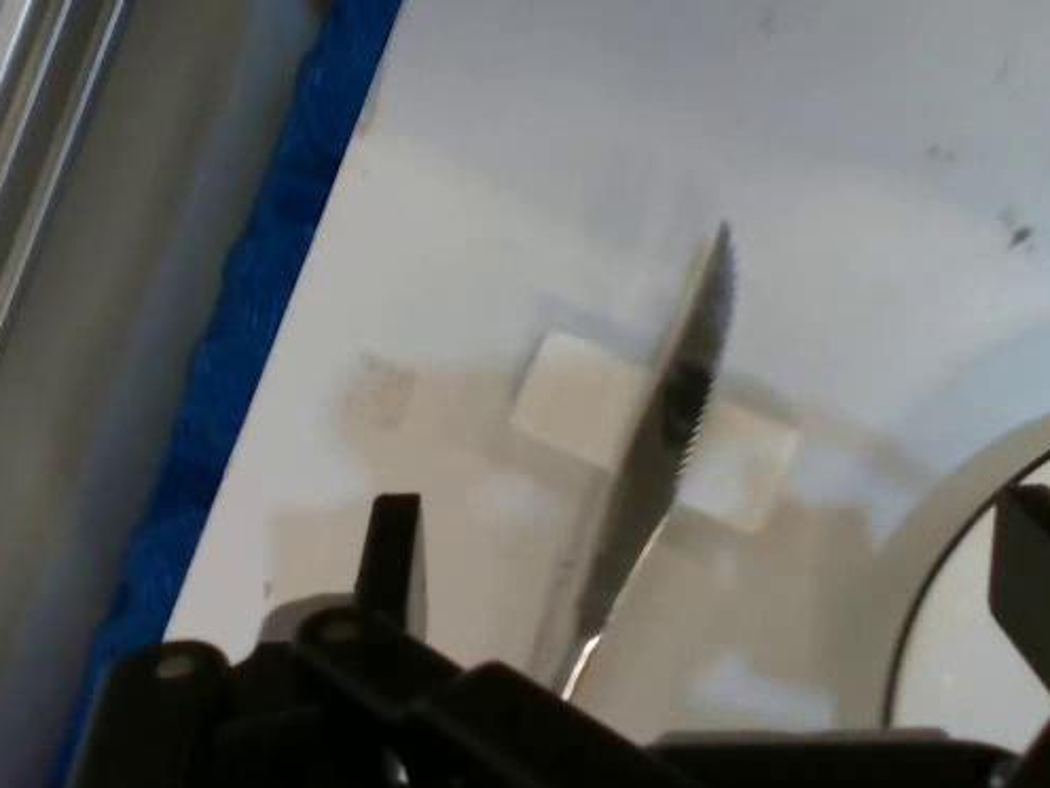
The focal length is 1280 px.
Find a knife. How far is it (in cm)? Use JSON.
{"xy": [657, 462], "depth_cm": 34.8}
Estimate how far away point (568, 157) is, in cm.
37.4
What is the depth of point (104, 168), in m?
0.693
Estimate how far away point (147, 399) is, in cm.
75.5
